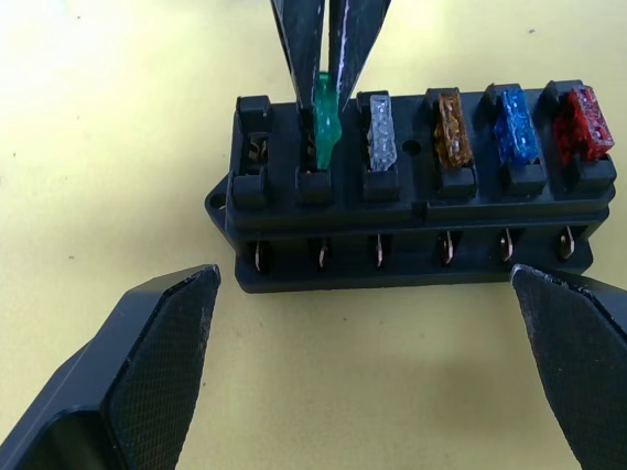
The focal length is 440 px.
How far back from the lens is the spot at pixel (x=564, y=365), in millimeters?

77 mm or so.

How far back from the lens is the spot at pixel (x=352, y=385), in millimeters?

106 mm or so.

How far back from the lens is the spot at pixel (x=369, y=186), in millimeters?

97 mm or so.

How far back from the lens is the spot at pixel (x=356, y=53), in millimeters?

92 mm or so.

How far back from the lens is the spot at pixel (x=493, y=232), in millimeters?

106 mm or so.

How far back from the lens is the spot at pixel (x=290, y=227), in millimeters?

104 mm or so.

